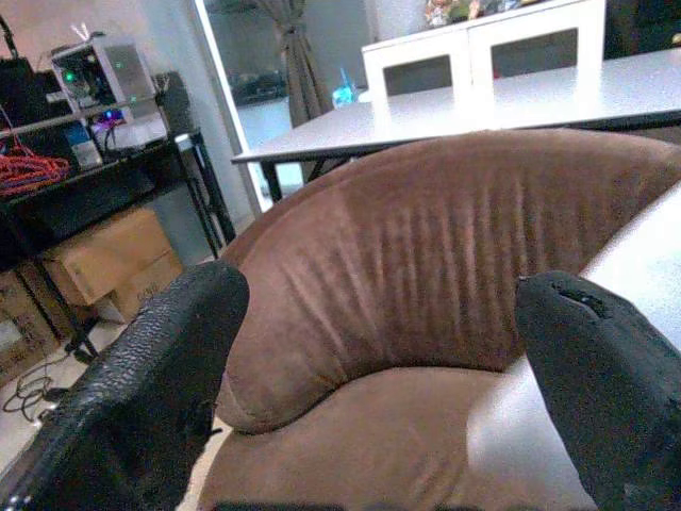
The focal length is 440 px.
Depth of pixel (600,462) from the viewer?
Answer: Approx. 0.07 m
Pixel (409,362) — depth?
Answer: Approx. 0.79 m
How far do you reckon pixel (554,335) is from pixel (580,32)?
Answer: Approx. 1.37 m
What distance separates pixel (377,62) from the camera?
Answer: Approx. 1.46 m
